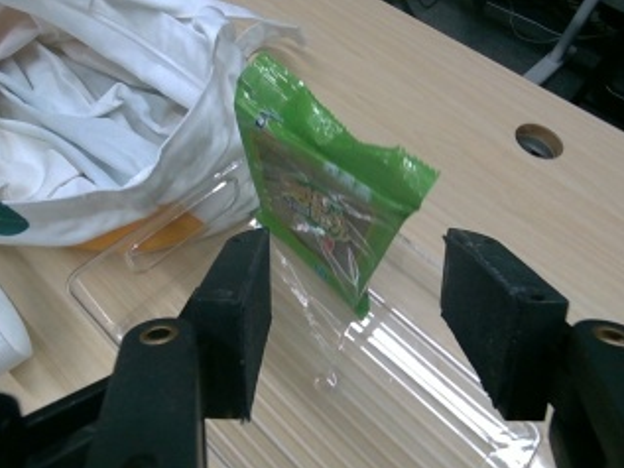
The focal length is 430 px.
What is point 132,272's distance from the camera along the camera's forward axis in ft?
1.027

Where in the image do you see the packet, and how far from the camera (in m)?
(327, 195), 0.221 m

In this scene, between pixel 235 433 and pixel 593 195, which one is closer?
pixel 235 433

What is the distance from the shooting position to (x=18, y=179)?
1.105 ft

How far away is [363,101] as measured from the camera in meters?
0.432

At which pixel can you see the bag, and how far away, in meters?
(71, 117), 0.347 meters

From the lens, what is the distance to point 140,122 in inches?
14.42

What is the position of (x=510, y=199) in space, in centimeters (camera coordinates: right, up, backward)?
(17.9, 3.1, -38.1)

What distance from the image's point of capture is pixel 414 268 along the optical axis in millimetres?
335

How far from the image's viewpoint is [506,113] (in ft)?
1.452

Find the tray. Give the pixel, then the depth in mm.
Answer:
(416, 362), 295 mm

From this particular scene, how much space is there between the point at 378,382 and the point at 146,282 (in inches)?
7.03

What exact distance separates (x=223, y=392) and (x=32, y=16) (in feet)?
1.469

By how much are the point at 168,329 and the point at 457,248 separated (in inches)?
2.42

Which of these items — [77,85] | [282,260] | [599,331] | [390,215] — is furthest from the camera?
[77,85]

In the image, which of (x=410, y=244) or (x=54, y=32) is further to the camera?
(x=54, y=32)

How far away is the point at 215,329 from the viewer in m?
0.073

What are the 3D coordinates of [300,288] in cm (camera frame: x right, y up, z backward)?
(-0.9, -4.0, -31.8)

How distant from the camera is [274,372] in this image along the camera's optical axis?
28.4 cm
